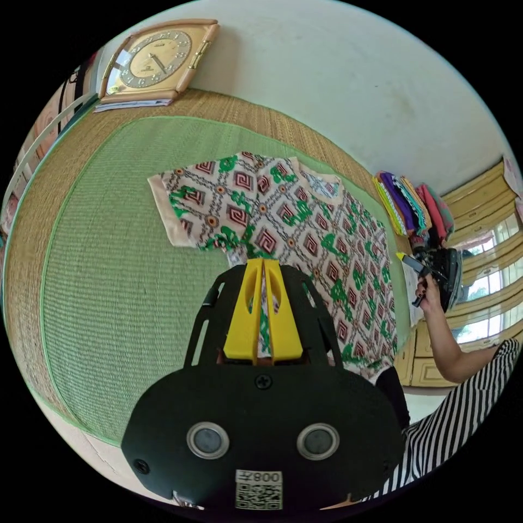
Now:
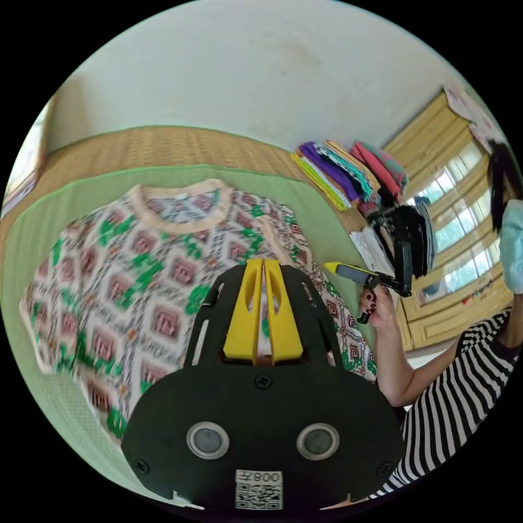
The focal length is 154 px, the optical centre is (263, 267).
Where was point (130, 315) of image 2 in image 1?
[293, 231]
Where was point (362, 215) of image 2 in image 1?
[410, 245]
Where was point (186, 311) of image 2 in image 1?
[321, 244]
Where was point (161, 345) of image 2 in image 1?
[307, 255]
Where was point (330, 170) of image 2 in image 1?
[399, 200]
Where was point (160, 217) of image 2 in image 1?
[309, 185]
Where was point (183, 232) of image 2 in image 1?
[322, 200]
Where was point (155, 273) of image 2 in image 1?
[307, 215]
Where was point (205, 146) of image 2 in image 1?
[323, 148]
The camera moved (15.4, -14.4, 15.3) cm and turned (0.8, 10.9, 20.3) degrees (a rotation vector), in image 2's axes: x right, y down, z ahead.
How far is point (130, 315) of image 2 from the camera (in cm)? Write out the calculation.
Same point in image 1: (293, 231)
Lens distortion: too large to triangulate
Depth ≈ 15.6 cm
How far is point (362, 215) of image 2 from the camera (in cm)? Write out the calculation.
Same point in image 1: (410, 245)
Lens distortion: too large to triangulate
Depth ≈ 81.9 cm
